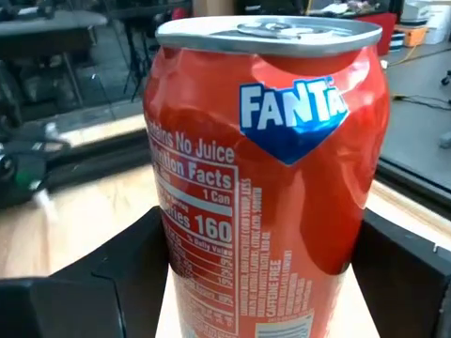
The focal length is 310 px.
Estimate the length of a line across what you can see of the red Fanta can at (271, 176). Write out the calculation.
True size ≈ 5.6 cm
Endpoints: (155, 176), (372, 176)
Size in the image = 372 - 155 = 217 px
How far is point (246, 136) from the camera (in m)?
0.06
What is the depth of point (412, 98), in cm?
277.7
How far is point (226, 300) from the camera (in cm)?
8.6
